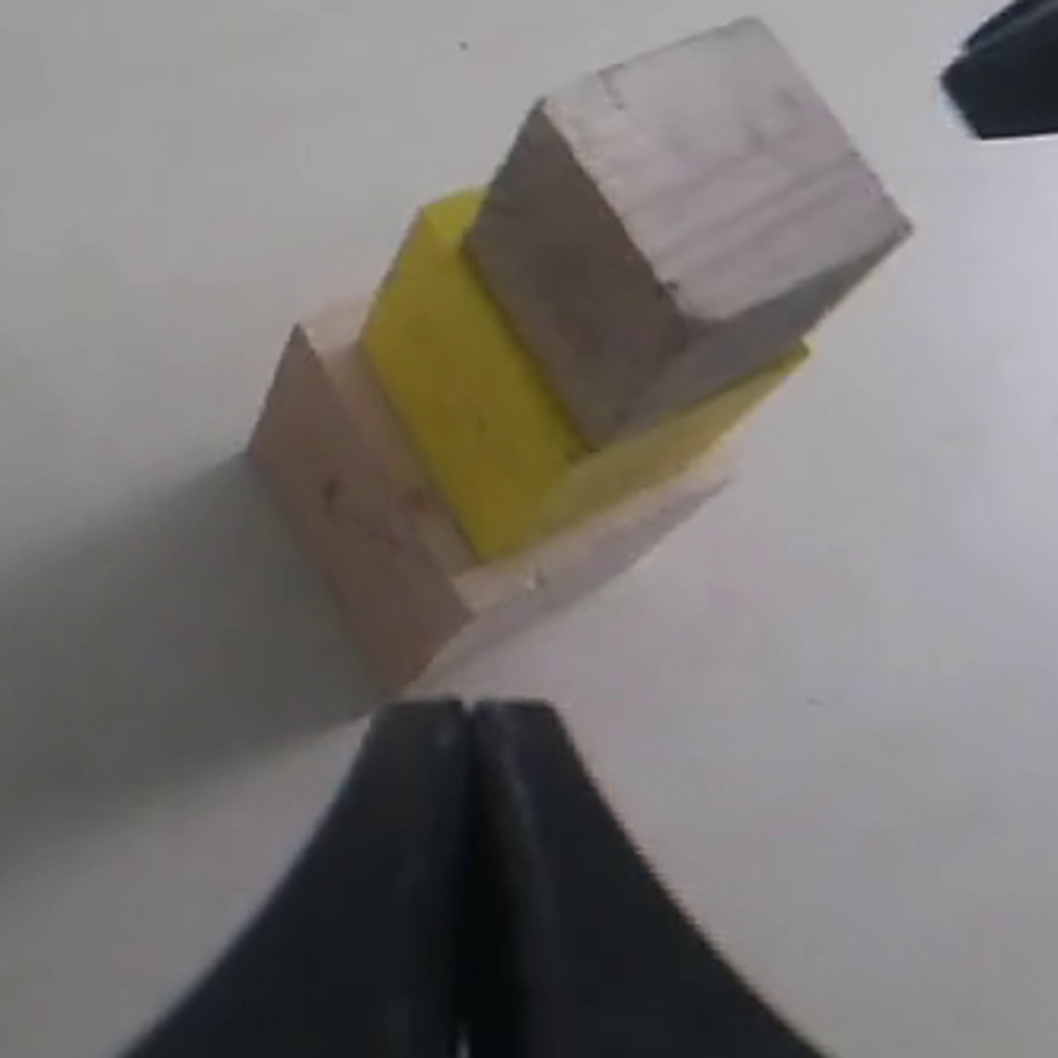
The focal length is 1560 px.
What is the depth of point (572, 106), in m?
0.256
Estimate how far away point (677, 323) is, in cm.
24.8
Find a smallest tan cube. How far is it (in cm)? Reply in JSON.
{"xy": [425, 607], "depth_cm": 35.3}
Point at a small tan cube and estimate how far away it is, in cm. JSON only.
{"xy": [680, 215], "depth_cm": 25.3}
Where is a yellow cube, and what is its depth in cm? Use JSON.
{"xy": [517, 473], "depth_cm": 30.9}
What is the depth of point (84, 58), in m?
0.458
